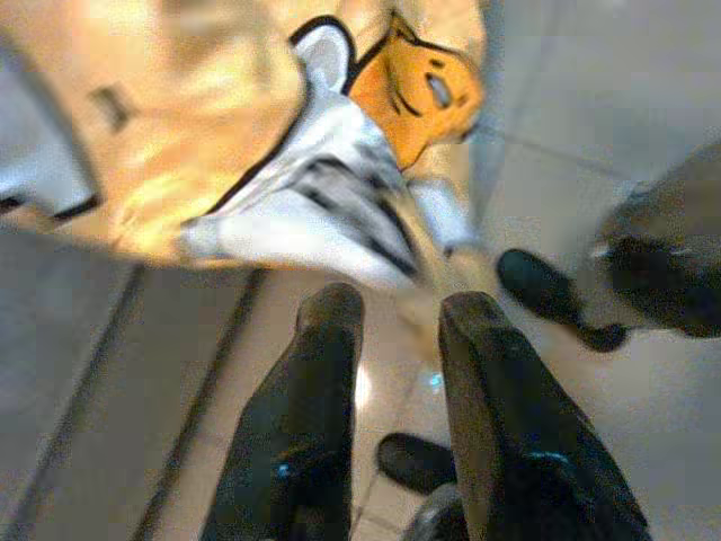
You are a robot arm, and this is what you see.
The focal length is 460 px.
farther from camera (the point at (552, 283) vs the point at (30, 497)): The point at (552, 283).
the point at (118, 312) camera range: 39.9 centimetres.
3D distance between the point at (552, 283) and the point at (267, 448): 61.5 centimetres.
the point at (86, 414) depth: 40.8 centimetres.
